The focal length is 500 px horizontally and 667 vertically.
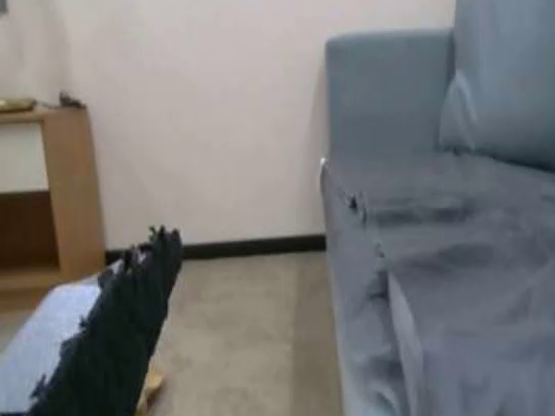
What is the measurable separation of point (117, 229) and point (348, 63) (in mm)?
955

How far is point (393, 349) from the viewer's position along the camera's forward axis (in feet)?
1.39

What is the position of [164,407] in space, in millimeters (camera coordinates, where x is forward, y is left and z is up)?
(1088, 237, -319)

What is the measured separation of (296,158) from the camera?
1.87 metres

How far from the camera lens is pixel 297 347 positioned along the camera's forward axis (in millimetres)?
1274

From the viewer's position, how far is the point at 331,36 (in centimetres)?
180.4

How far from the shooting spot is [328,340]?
4.245 ft

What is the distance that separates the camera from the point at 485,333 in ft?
1.46

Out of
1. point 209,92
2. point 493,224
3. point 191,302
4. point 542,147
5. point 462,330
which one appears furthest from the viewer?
point 209,92

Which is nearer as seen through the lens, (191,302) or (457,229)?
(457,229)

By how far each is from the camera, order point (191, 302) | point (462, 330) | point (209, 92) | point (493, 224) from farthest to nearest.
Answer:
1. point (209, 92)
2. point (191, 302)
3. point (493, 224)
4. point (462, 330)

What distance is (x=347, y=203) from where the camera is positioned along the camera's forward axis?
929 millimetres

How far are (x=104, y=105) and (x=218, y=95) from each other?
1.311 feet

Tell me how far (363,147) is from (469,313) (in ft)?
4.04

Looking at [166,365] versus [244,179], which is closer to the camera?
[166,365]

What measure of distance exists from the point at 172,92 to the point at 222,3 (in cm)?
29.3

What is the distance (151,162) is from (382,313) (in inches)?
59.24

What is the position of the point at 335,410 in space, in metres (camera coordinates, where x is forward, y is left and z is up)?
(1.020, -0.121, -0.316)

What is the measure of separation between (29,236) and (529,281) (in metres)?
1.78

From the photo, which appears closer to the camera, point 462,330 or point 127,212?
point 462,330

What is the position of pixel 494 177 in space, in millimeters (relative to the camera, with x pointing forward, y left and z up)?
(1039, -470, 50)

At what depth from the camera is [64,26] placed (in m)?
1.86

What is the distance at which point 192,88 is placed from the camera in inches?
73.18
